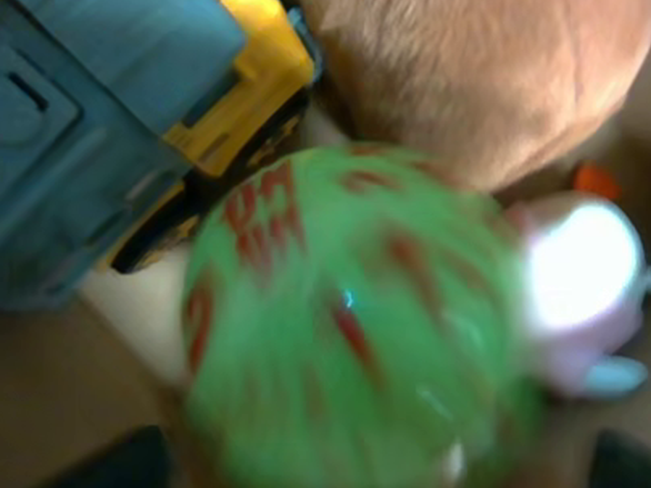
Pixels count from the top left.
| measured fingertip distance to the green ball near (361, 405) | 0.9 centimetres |
